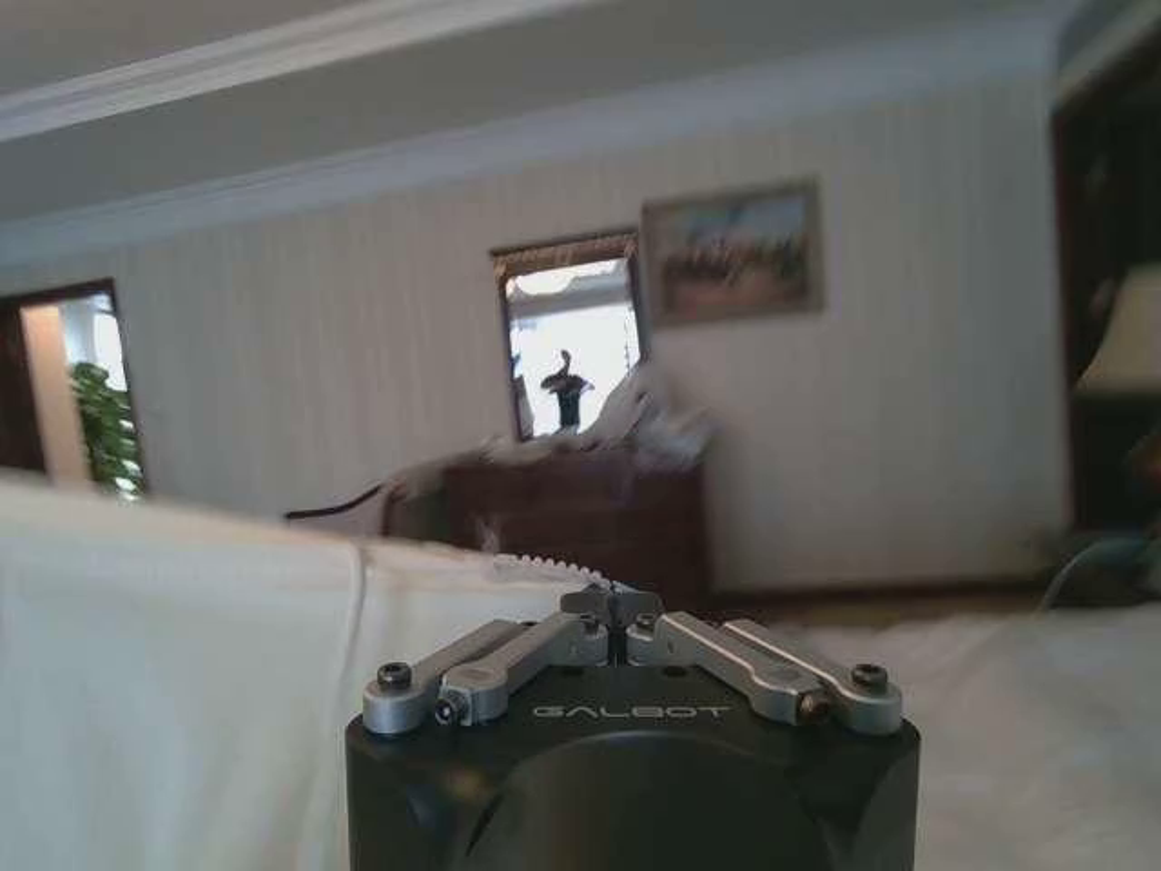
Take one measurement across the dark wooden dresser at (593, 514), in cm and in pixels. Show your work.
Real size ≈ 120.4 cm
Edge pixels: (444, 477), (706, 543)
Size in the image = √((706 − 444)² + (543 − 477)²) = 270 px
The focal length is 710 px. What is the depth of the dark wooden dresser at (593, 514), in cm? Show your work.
Distance = focal length × real size ÷ size in the image = 710 × 120.4 ÷ 270 = 316.6 cm
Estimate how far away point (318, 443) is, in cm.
394.3
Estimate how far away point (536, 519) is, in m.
3.189
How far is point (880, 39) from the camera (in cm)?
302.2
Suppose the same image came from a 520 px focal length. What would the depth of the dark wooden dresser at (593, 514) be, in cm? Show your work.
Distance = focal length × real size ÷ size in the image = 520 × 120.4 ÷ 270 = 231.9 cm
